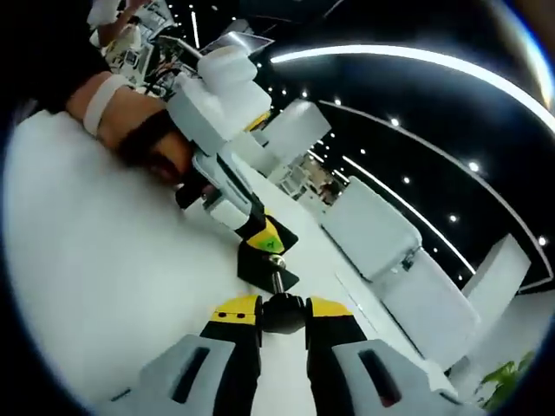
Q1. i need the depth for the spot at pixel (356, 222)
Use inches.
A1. 28.4 in

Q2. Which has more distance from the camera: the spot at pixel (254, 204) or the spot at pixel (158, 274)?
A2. The spot at pixel (254, 204)

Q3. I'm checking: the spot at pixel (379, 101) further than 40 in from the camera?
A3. Yes

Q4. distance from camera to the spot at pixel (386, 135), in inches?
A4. 131.1 in

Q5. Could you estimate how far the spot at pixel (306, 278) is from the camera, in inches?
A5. 10.5 in

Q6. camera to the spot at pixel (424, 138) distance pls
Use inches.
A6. 89.6 in

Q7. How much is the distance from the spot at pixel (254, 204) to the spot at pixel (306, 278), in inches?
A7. 6.3 in

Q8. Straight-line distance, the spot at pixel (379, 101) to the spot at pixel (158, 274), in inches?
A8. 142.2 in

